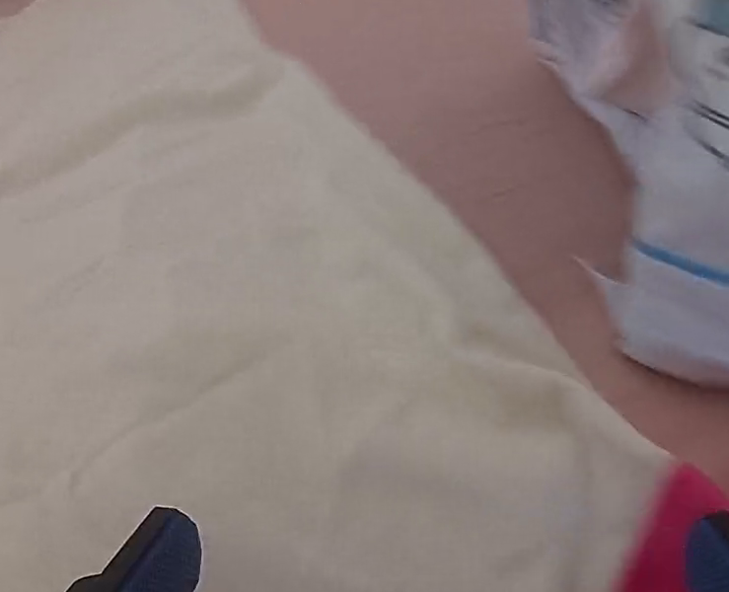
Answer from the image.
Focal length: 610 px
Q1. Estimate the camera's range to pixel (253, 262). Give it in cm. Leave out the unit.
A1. 16.4

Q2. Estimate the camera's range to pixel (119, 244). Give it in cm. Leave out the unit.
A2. 17.1

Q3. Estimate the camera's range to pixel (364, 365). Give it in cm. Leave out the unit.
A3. 14.5

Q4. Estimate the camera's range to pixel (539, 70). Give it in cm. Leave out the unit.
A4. 21.9

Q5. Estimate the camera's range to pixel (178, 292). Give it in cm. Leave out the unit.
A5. 16.0

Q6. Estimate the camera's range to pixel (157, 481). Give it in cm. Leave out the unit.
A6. 13.0

